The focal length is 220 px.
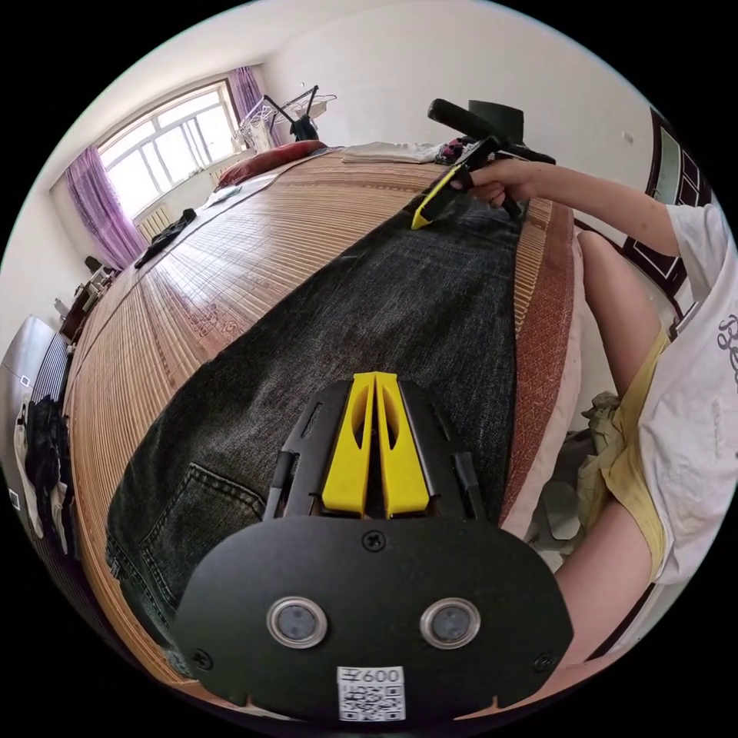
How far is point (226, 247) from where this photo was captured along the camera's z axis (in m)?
0.583

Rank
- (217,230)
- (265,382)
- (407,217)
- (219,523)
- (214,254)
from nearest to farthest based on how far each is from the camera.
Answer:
(219,523) → (265,382) → (407,217) → (214,254) → (217,230)

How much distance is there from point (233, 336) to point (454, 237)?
1.640ft

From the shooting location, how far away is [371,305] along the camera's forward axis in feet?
1.078

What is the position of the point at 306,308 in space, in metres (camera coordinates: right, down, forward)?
(-0.106, -0.108, 0.331)

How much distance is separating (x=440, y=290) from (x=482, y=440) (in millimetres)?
241

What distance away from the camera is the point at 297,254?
1.521 feet

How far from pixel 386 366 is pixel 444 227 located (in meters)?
0.393

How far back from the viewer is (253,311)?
1.252 feet

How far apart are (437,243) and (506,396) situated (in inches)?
13.47

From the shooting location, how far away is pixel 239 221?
0.708m

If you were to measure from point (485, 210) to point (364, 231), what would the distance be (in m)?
0.363

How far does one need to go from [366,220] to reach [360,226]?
1.53 inches

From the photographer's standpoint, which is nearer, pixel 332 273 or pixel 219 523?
pixel 219 523

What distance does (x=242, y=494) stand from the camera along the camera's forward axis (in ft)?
0.649

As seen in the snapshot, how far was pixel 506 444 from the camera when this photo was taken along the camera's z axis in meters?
0.213

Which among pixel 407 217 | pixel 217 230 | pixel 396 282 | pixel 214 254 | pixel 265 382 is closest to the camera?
pixel 265 382

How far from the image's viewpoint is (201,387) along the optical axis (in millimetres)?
262

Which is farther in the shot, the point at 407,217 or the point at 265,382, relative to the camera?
the point at 407,217

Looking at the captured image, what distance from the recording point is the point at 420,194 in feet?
1.645

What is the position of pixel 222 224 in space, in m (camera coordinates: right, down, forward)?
(-0.719, -0.723, 0.744)

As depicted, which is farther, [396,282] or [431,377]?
[396,282]

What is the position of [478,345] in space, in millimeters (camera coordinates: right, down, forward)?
(145, -41, 274)
